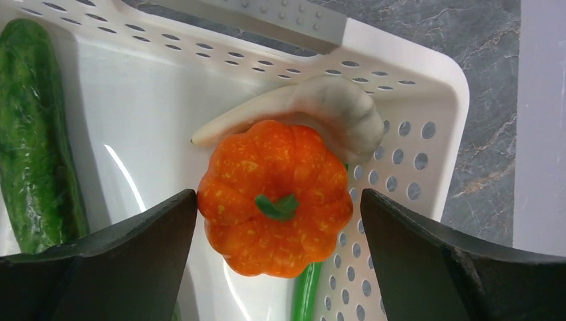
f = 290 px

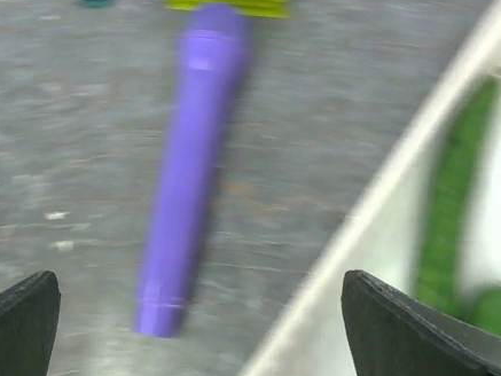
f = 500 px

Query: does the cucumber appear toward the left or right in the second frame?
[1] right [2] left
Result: [1] right
